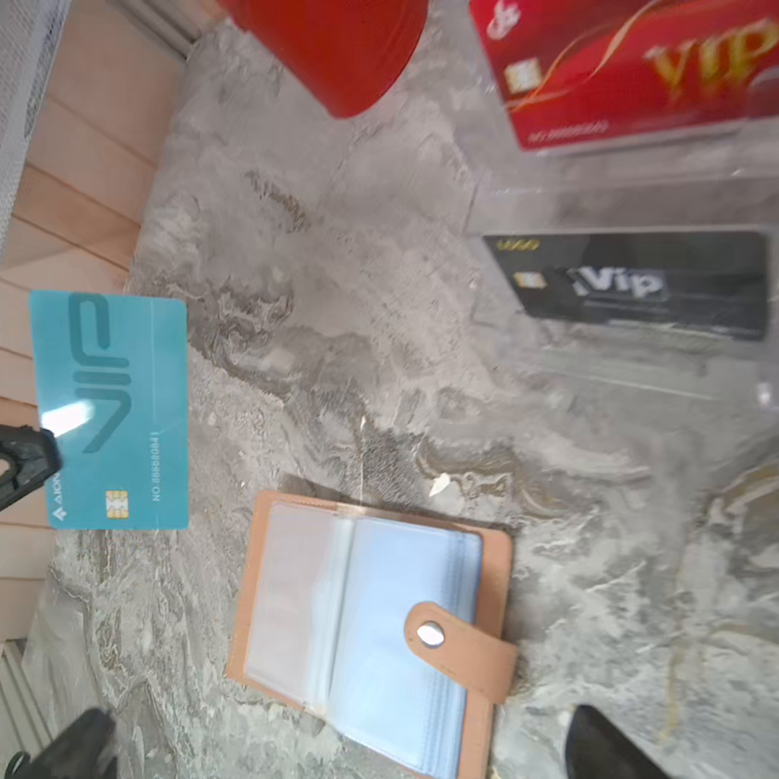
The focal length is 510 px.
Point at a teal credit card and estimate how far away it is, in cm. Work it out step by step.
Location: (107, 342)
Endpoints: (108, 296), (110, 528)
Size in the image = sqrt((110 - 108)^2 + (528 - 296)^2) = 232 px
Physical size ≈ 8.1 cm
Distance = focal length * physical size / size in the image = 510 * 8.1 / 232 = 17.8 cm
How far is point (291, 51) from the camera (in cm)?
30.9
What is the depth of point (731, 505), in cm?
16.9
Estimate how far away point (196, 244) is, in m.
0.485
